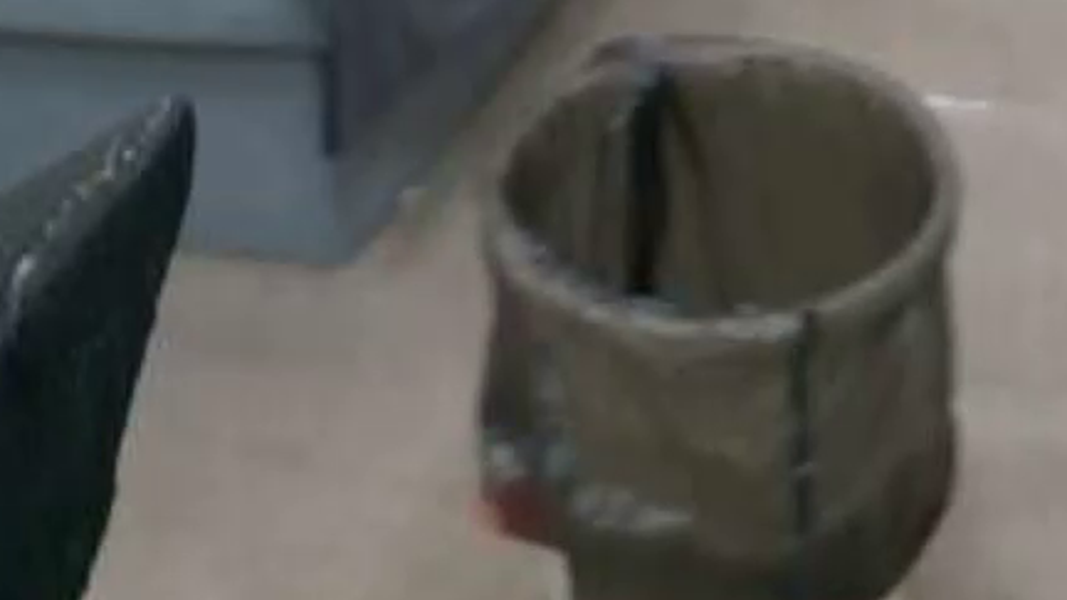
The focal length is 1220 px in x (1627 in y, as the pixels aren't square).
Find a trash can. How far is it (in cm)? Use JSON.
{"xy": [724, 213], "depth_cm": 75.0}
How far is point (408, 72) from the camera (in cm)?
112.3
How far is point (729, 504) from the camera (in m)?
0.552
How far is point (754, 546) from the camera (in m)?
0.560
